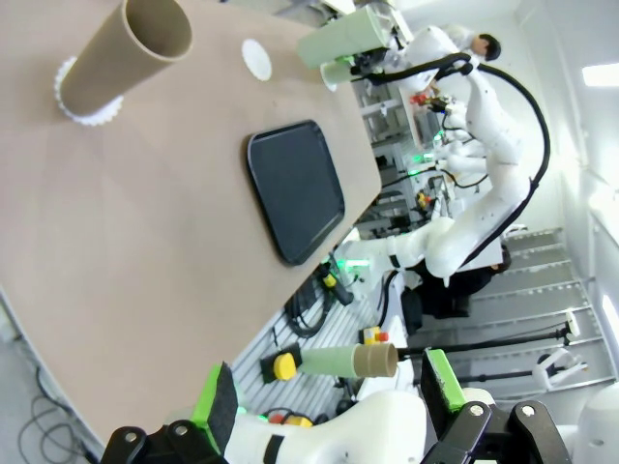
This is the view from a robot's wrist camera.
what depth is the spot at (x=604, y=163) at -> It's about 2.69 metres away.
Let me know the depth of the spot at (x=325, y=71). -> I'd estimate 0.96 metres.
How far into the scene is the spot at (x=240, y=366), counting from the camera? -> Roughly 0.71 metres.
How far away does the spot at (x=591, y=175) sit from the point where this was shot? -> 3.03 metres, roughly.
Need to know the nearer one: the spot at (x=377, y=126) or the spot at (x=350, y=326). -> The spot at (x=350, y=326), it seems.
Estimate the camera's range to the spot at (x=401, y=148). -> 2.63 metres or so.
